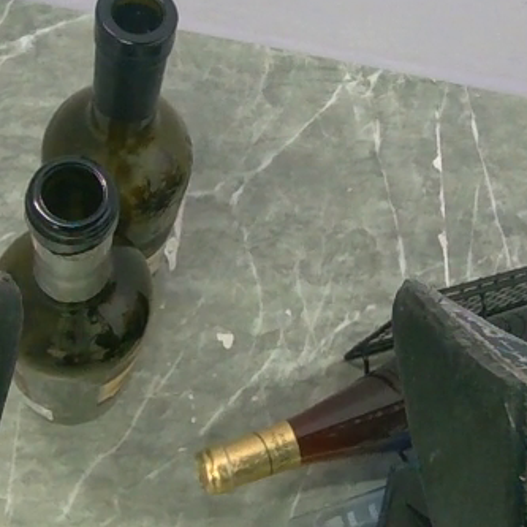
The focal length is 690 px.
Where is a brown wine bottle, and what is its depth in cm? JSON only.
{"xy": [353, 424], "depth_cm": 43.5}
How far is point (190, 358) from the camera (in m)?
0.488
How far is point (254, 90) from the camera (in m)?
0.592
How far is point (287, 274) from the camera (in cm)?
52.9
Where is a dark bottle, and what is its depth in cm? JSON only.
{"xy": [114, 125], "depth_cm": 28.9}
